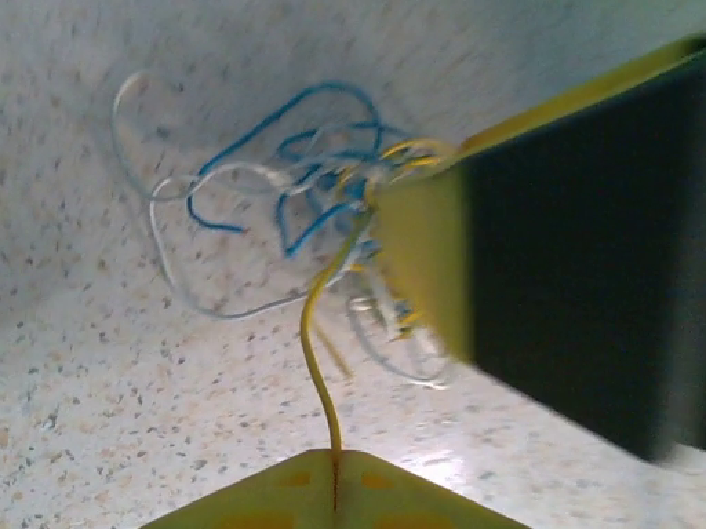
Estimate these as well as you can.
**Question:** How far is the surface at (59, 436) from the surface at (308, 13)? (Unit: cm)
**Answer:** About 17.9 centimeters.

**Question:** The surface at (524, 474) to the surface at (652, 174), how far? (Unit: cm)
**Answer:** About 19.0 centimeters.

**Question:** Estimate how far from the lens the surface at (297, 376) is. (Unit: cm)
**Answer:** About 19.9 centimeters.

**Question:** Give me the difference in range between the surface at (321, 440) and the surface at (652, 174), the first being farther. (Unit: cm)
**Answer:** About 13.3 centimeters.

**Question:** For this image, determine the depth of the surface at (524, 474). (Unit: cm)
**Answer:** About 22.4 centimeters.

